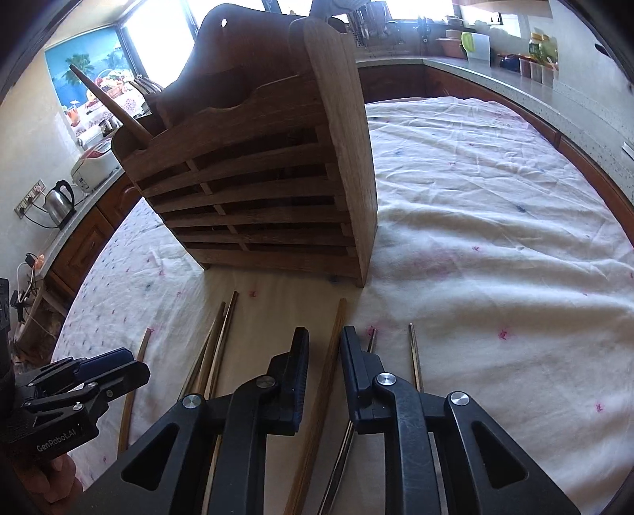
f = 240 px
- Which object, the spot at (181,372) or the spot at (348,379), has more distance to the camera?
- the spot at (181,372)
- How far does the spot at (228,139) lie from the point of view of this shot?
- 3.4 inches
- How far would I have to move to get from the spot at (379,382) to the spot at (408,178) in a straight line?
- 7.3 inches
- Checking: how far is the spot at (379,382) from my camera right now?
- 3.1 inches
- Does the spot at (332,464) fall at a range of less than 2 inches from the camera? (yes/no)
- no
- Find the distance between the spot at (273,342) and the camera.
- 5.3 inches
